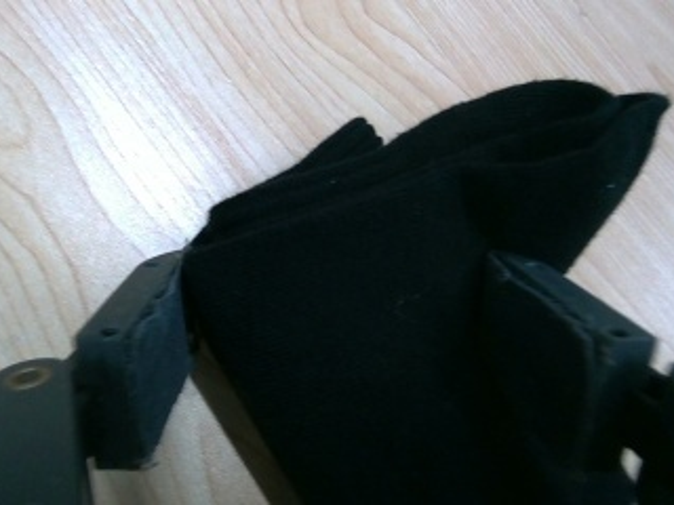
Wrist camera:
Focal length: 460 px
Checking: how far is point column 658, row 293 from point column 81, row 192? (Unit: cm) Approx. 17.6cm.
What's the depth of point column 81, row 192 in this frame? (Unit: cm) Approx. 10.7cm.
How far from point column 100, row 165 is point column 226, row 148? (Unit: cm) Approx. 3.3cm.
